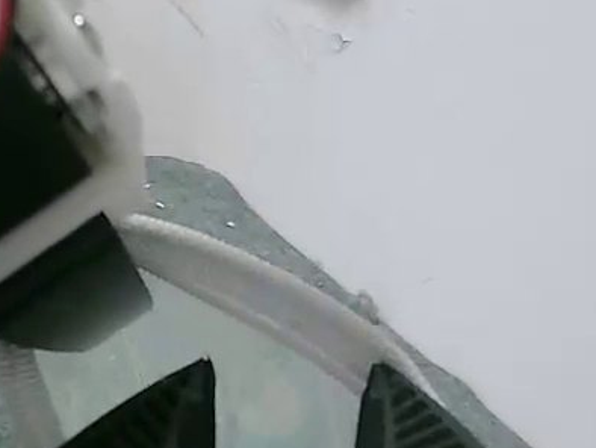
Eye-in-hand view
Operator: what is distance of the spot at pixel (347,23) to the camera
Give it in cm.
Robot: Around 58.6 cm.
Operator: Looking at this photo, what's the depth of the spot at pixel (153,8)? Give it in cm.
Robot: The camera is 78.7 cm from the spot at pixel (153,8).
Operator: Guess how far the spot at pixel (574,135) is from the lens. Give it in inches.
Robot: 17.8 in or so.
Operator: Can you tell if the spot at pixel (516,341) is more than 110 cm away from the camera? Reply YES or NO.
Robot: NO
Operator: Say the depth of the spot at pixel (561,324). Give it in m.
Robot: The spot at pixel (561,324) sits about 0.454 m away.
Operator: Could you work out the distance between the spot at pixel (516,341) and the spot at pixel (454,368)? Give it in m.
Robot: About 0.052 m.
